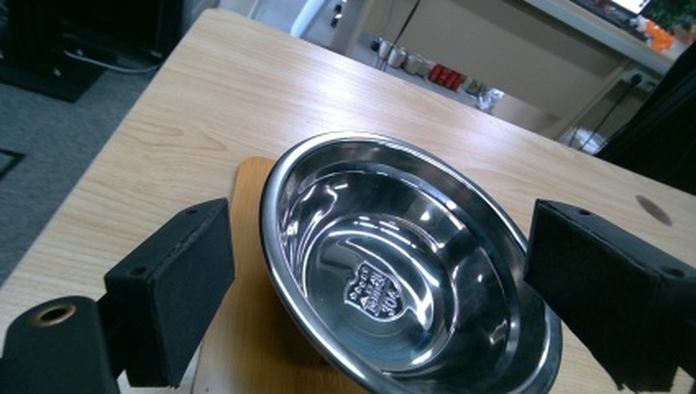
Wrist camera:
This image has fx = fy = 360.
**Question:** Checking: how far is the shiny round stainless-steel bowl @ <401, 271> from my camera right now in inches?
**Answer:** 7.4

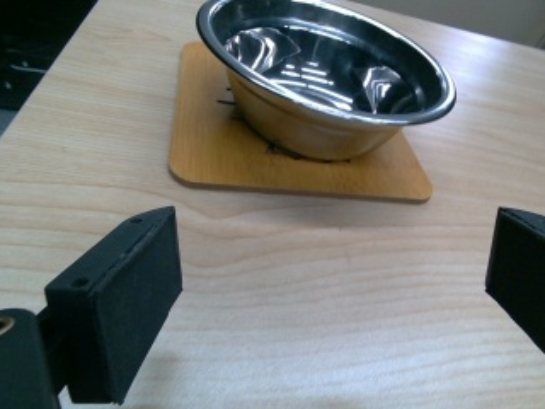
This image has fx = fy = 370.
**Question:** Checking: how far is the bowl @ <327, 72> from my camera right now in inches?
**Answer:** 9.4

